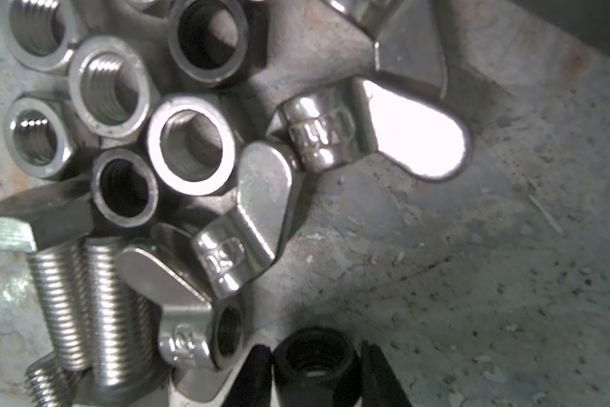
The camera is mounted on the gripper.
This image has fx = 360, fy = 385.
(1) How far is the black nut near (315, 358) from the end effector fingertips?
Solution: About 0.2 centimetres from the black nut near (315, 358).
